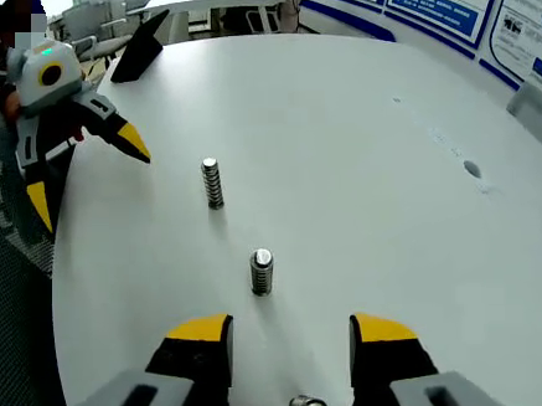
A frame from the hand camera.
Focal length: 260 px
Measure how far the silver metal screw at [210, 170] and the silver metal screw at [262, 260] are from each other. 9.7 cm
